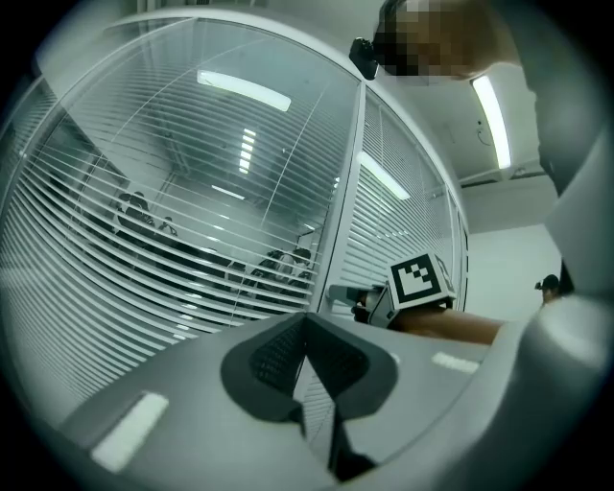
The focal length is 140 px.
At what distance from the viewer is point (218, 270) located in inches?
9.19

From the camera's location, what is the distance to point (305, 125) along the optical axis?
13.22 inches

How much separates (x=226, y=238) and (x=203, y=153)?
18.5cm

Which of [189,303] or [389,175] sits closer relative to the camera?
[189,303]

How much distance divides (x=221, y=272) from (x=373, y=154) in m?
0.592

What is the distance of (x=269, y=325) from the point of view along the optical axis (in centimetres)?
7.8

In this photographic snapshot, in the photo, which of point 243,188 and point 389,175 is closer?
point 243,188

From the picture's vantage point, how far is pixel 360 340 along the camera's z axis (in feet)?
0.202

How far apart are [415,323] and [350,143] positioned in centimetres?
49.3

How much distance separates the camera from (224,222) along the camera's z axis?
0.794 feet

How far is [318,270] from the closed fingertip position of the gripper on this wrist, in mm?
205

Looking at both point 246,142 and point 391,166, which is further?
point 391,166

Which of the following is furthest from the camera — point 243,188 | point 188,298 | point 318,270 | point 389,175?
point 389,175

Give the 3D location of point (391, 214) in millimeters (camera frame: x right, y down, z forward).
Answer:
(294, -106, 455)

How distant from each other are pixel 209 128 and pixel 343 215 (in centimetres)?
36.8

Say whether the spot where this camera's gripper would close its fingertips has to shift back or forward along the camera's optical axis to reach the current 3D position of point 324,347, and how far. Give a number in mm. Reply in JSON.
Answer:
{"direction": "back", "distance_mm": 30}

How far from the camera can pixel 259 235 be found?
27.1cm

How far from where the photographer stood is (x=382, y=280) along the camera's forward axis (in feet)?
1.328

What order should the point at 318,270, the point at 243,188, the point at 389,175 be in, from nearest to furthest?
the point at 243,188 → the point at 318,270 → the point at 389,175

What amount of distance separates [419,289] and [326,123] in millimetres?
498

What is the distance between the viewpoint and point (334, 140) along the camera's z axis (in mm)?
378

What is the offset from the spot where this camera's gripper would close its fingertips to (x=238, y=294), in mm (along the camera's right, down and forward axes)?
(-134, 39, 134)

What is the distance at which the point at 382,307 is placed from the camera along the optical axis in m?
0.173

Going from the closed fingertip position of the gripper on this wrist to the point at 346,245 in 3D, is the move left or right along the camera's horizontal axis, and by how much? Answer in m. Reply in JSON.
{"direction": "right", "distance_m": 0.085}

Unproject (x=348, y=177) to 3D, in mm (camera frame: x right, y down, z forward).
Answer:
(113, -182, 364)

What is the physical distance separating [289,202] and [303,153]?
0.461 feet

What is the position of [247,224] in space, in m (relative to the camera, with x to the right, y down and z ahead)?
(-0.114, -0.038, 0.261)
